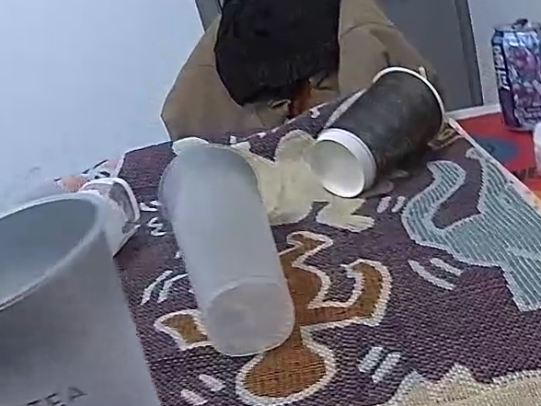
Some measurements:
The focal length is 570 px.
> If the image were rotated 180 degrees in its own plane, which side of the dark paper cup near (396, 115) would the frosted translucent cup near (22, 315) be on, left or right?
right
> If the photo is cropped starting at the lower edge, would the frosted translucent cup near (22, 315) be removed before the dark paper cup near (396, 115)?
yes
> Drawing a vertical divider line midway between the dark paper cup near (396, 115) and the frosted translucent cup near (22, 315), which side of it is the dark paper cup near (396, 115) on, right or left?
right
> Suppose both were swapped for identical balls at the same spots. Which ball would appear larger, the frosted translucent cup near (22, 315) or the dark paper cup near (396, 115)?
the frosted translucent cup
